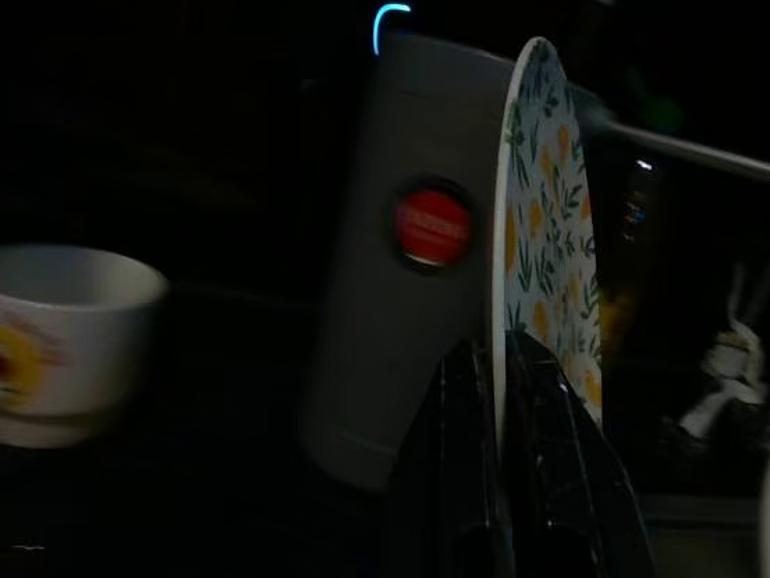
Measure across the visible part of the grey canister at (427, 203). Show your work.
True size ~ 22.9 cm
Opposite edges: (365, 488), (462, 46)
Size in pixels = sqrt((462 - 365)**2 + (488 - 46)**2) = 453 px
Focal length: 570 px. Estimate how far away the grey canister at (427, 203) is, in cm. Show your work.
Depth = focal length * true size / size in pixels = 570 * 22.9 / 453 = 28.8 cm
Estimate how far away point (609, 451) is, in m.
0.076
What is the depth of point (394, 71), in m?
0.258
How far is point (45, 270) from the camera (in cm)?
28.2
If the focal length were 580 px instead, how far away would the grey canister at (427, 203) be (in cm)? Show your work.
Depth = focal length * true size / size in pixels = 580 * 22.9 / 453 = 29.3 cm
